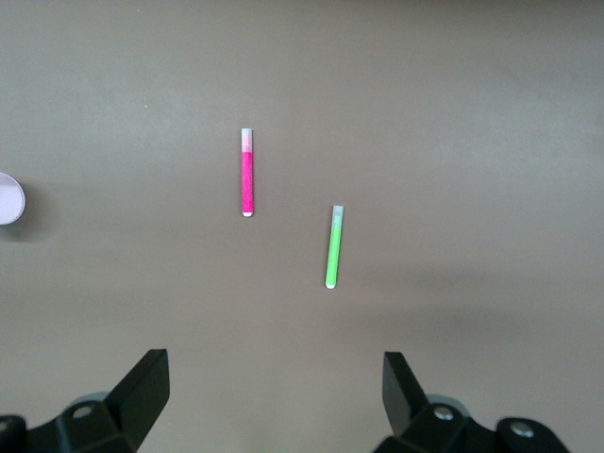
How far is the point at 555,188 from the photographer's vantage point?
1.894ft

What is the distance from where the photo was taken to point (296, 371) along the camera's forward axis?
0.612 metres

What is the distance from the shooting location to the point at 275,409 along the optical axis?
0.621 metres

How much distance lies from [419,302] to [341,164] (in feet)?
0.850

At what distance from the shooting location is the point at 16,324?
1.942ft

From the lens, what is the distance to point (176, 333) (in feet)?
1.966

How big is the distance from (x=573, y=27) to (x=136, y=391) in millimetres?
719

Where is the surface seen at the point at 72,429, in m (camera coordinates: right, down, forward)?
(-0.063, 0.055, 0.098)

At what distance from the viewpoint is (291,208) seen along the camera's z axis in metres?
0.575

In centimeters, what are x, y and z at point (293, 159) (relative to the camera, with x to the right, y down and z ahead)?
(-1.8, -10.5, 56.5)

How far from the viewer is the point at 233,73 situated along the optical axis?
0.545m

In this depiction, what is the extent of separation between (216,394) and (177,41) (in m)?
0.565

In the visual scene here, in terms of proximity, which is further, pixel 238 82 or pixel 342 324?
pixel 342 324

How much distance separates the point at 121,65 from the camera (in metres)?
0.541

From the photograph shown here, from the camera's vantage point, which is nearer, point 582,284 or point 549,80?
point 549,80

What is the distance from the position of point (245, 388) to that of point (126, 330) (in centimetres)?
21.9

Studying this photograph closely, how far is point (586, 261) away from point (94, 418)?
0.718m

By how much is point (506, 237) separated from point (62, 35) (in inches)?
29.41

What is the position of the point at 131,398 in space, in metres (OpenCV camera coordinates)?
(-0.055, 0.055, 0.116)

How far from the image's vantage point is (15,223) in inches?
22.45

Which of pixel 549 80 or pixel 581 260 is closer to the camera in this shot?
pixel 549 80
